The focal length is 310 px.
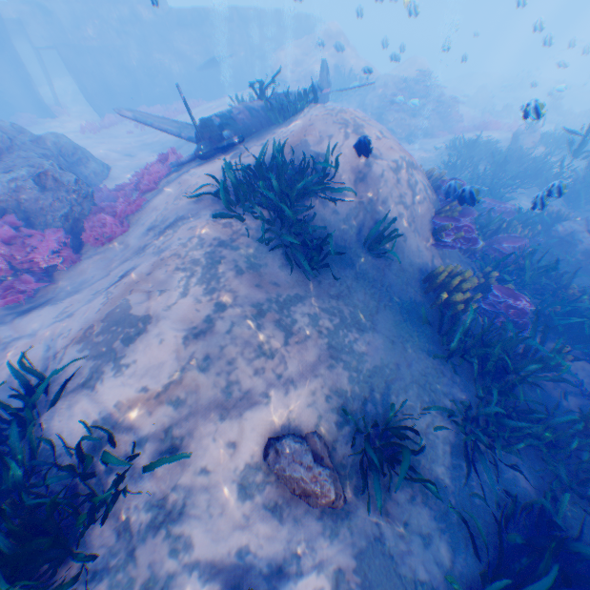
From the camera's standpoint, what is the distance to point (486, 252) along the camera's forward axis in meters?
9.41

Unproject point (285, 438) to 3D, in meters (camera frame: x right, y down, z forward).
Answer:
(-0.13, 2.05, 4.31)

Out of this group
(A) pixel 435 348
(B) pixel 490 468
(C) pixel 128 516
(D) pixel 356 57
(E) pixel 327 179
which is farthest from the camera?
(D) pixel 356 57

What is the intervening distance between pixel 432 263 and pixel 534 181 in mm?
10628

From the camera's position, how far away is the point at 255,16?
26.6m

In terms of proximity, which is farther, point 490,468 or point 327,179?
point 327,179

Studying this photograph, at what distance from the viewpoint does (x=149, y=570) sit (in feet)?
12.0

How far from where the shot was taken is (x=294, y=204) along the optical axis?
6.84m

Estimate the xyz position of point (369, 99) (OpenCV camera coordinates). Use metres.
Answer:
(5.20, -13.64, 21.43)

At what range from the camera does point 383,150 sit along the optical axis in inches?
314

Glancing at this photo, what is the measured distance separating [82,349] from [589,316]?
34.7 ft

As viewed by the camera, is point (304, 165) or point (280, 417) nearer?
point (280, 417)

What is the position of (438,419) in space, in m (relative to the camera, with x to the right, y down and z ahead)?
(2.57, 2.23, 5.40)

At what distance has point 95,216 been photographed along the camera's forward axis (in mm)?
8799

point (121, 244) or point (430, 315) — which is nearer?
point (430, 315)

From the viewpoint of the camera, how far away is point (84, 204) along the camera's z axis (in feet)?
28.7

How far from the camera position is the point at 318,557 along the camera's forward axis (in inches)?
156

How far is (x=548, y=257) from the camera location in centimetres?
1017

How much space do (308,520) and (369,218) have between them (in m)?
6.20

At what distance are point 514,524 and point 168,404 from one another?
5.40 m

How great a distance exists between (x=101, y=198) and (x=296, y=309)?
10.1m

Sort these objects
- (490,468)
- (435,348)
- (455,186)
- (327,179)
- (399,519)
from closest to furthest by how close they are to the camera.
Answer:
(399,519)
(490,468)
(435,348)
(327,179)
(455,186)

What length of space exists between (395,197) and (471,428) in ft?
17.6
